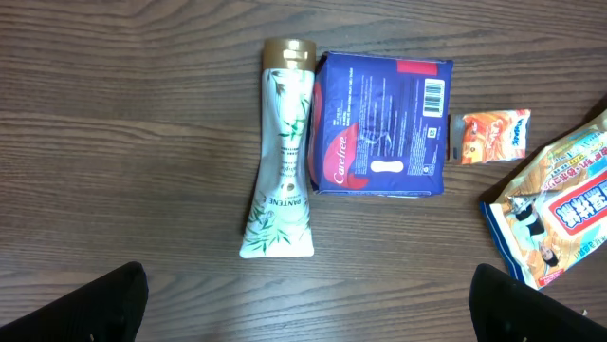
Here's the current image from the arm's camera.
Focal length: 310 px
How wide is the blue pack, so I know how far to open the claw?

I'd say 4.8in.

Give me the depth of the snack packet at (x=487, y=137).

Estimated at 12.1in.

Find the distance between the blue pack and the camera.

Its depth is about 10.5in.

